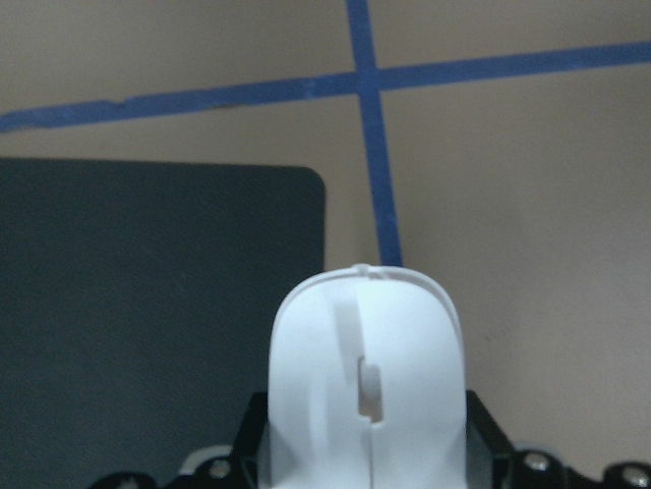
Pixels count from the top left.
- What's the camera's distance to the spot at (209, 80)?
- Somewhere near 0.212 m.
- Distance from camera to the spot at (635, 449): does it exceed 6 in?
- Yes
